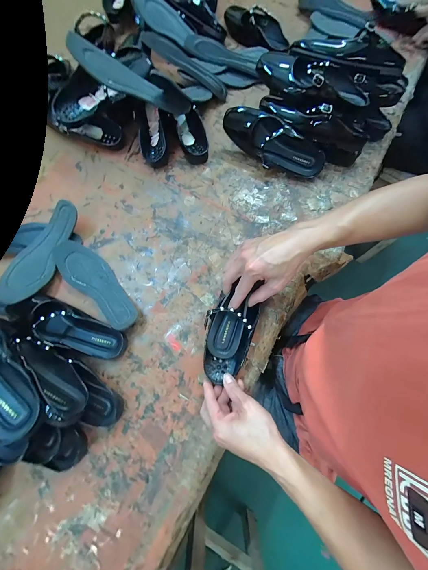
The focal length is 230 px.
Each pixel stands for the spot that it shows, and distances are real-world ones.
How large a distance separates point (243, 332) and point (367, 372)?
0.573 feet

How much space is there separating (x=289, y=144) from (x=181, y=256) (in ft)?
1.083

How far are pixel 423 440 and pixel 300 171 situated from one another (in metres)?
0.487

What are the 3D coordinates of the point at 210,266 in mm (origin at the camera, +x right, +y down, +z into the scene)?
(-7, -37, 467)

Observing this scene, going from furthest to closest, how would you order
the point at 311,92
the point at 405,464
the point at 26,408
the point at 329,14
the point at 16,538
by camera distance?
1. the point at 329,14
2. the point at 311,92
3. the point at 16,538
4. the point at 26,408
5. the point at 405,464

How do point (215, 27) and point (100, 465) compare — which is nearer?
point (100, 465)

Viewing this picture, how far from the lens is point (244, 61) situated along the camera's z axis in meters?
0.589

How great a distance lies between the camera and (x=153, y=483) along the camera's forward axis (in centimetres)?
36.6

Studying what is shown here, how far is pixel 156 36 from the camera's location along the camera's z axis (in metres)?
0.542

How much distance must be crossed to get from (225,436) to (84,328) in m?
0.308

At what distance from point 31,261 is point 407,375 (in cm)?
59.5

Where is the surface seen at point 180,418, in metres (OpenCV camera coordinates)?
(-0.056, 0.227, 0.391)

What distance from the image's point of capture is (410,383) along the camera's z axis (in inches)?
8.38

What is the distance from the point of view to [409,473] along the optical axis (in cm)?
20.1

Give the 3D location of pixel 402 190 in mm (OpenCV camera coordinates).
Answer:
(260, -131, 317)

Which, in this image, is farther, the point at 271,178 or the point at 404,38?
the point at 404,38

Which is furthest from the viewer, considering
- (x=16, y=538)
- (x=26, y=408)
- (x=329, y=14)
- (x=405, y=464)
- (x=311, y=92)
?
(x=329, y=14)

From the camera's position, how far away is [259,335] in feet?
1.397

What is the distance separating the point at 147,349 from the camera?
42.4 centimetres

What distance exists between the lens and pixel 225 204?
48.8 centimetres

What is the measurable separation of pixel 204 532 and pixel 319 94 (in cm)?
118.3

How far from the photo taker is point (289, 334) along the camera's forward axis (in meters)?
0.511

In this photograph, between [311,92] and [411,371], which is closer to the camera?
[411,371]
